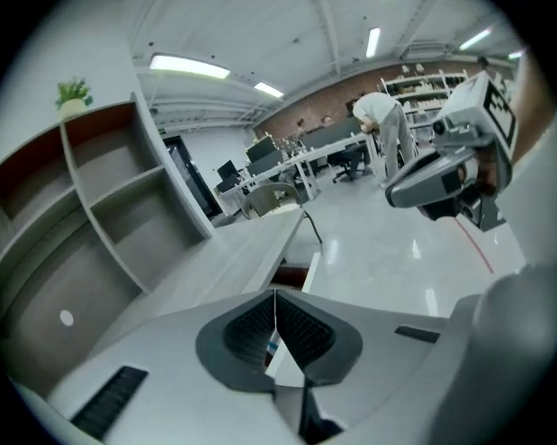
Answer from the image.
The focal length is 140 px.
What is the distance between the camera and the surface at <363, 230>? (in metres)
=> 1.16 m
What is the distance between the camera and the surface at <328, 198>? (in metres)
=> 2.10 m
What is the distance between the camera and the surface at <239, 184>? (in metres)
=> 2.66 m
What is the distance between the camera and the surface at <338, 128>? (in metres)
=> 1.53 m
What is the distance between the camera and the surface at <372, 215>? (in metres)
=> 1.28 m
